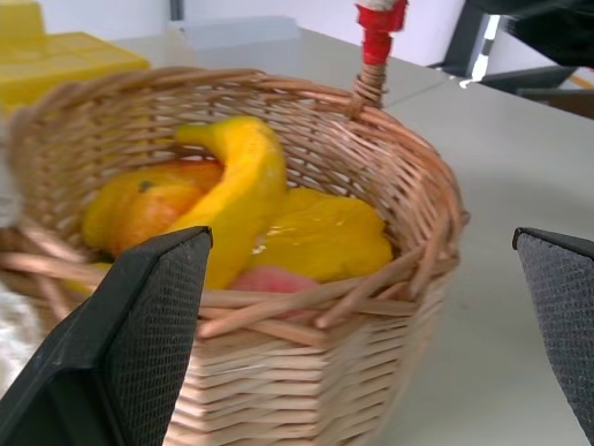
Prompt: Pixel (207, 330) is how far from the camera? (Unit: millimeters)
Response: Approximately 123 mm

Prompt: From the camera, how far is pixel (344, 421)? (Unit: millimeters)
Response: Approximately 174 mm

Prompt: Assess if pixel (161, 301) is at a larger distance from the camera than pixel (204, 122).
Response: No

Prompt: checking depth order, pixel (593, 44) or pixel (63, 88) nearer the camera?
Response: Pixel (593, 44)

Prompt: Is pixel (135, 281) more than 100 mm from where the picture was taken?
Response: No

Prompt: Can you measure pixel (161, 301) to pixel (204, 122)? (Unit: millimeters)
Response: Approximately 226 mm

